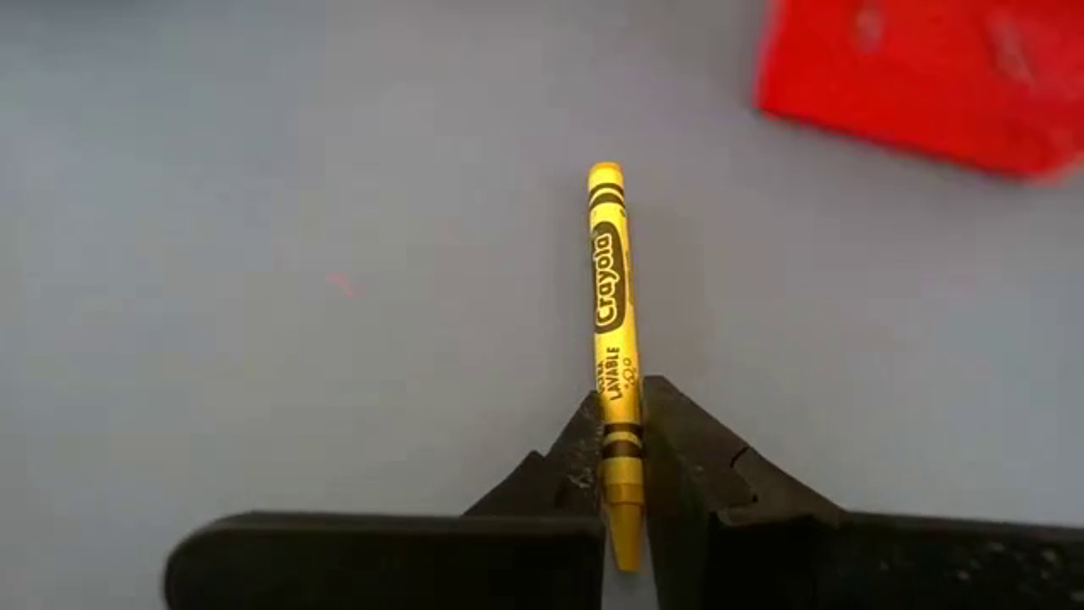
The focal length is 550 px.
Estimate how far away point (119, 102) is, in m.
0.16
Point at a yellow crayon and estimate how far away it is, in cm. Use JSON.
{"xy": [608, 365], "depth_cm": 10.5}
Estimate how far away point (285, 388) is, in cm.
11.4
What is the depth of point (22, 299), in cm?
12.1
